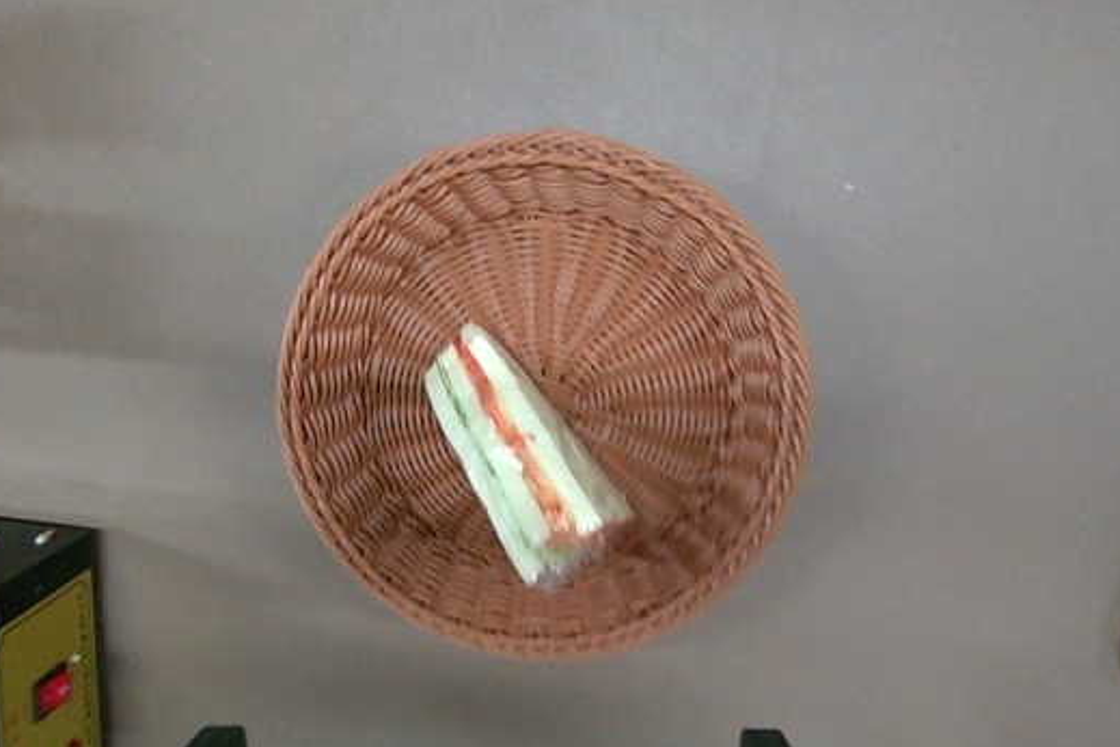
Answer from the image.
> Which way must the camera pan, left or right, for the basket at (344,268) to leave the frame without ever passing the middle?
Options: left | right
right
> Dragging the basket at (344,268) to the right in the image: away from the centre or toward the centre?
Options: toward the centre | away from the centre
toward the centre
